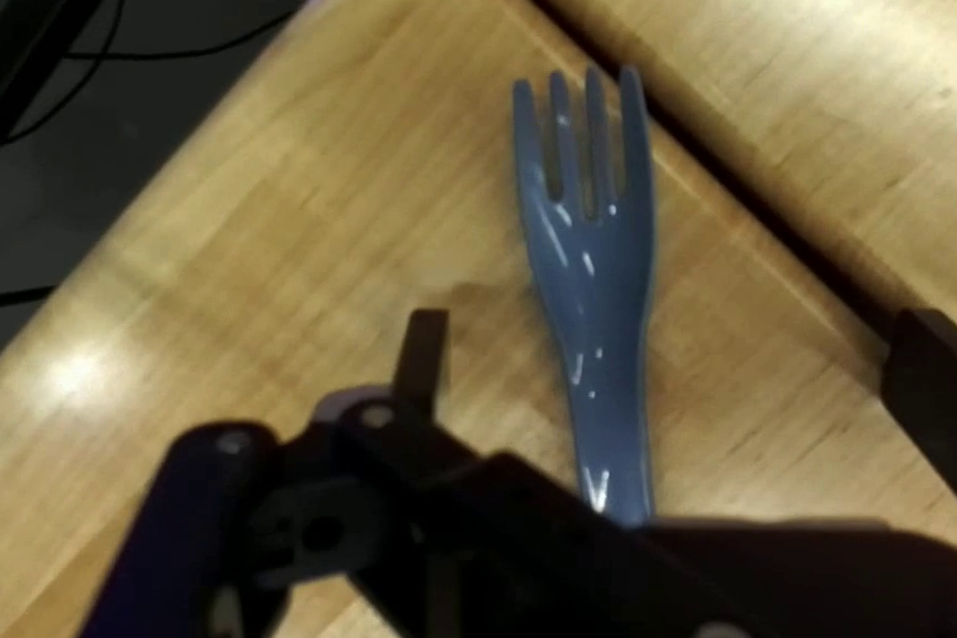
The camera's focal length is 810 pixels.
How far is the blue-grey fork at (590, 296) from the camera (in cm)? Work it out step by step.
Physical size: about 2.2 cm
Edge pixels: (539, 300), (650, 293)
Apparent size = sqrt((650 - 539)^2 + (300 - 293)^2) = 111 px
Distance from the camera = focal length * physical size / apparent size = 810 * 2.2 / 111 = 16.1 cm
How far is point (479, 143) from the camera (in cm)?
16.8
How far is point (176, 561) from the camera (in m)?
0.086
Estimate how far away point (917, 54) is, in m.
0.156
